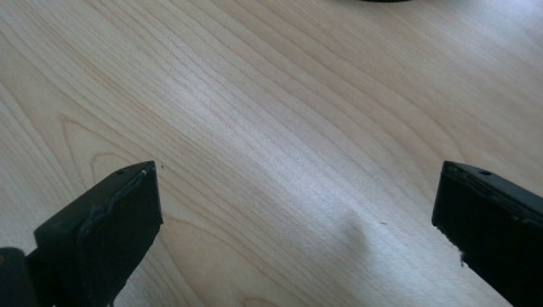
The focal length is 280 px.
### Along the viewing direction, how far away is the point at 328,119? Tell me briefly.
Close to 0.152 metres.

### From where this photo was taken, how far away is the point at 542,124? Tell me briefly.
0.154 metres.

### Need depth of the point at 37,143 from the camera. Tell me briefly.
I'd estimate 0.142 metres.

